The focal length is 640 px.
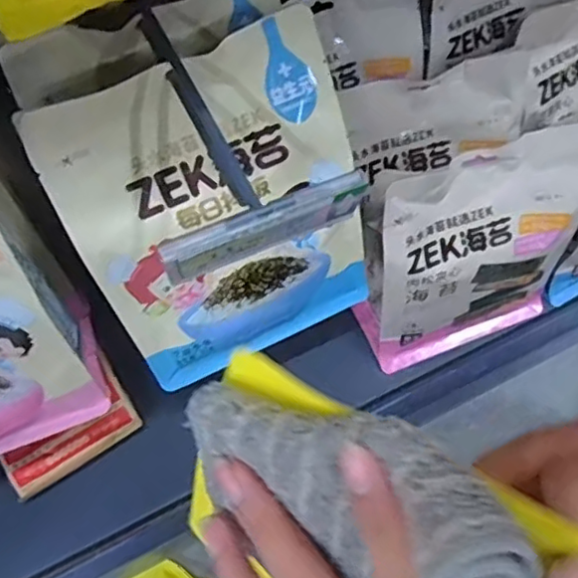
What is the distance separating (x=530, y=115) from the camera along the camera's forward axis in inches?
25.63

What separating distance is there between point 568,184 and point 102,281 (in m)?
0.405

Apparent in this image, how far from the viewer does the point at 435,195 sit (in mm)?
530

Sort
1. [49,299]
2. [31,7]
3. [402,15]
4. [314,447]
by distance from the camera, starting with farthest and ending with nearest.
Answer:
[402,15] → [49,299] → [31,7] → [314,447]

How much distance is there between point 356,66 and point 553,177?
0.251 metres

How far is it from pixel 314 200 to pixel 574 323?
1.807 feet

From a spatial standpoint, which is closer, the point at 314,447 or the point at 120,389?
the point at 314,447

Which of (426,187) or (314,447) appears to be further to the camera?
(426,187)

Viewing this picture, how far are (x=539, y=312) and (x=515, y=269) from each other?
13.6cm

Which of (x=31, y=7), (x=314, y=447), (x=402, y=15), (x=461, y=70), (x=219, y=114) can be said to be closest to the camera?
(x=314, y=447)

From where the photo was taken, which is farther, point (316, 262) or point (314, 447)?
point (316, 262)

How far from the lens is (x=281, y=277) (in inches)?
19.72

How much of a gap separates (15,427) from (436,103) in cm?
46.0

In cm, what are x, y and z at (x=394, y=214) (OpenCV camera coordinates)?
(8.6, -6.1, 51.9)

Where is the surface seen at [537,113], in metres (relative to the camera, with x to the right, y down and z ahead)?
(0.259, -0.182, 0.658)

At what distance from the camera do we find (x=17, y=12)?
23.8 cm

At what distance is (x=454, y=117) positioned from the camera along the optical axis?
1.975ft

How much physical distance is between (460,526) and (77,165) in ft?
1.110

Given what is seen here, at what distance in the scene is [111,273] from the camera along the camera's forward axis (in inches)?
17.29

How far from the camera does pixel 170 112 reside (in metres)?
0.416

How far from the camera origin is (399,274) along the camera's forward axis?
55.6 cm

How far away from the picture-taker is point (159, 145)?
0.419 meters

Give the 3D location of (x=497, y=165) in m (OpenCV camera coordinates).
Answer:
(0.178, -0.105, 0.538)
